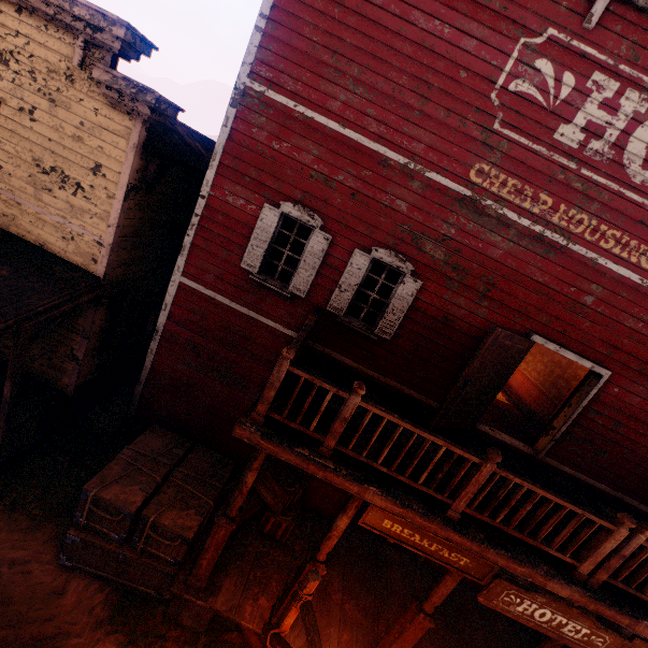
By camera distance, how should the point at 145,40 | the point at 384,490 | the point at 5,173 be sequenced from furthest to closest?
the point at 5,173, the point at 145,40, the point at 384,490

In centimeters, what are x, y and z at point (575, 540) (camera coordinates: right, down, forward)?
(332, 285, 447)

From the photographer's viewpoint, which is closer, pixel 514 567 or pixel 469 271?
pixel 514 567

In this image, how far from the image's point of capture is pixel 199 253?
7.31 m

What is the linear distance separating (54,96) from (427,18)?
704 centimetres

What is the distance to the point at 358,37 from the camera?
19.6 feet

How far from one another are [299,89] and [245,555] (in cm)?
900

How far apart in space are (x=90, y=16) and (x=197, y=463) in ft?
27.9

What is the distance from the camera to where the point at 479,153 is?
20.2 feet

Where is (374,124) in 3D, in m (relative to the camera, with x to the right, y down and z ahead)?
(0.92, -3.61, 6.27)

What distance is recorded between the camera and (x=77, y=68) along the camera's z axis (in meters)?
6.52

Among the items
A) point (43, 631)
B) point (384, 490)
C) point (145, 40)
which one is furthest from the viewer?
point (145, 40)

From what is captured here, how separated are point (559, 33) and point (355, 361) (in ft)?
21.7

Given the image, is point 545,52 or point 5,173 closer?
point 545,52

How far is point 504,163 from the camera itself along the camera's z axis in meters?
6.15

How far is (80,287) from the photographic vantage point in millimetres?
7139

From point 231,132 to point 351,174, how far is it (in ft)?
7.99

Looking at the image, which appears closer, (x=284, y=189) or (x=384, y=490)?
(x=384, y=490)

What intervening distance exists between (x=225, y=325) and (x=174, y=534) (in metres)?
4.05

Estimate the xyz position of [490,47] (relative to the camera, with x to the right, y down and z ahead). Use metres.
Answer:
(2.77, -4.59, 5.76)

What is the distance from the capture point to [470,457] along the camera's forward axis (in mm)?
4293

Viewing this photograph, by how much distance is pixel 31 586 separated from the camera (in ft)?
19.2

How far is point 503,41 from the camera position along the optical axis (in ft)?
18.7
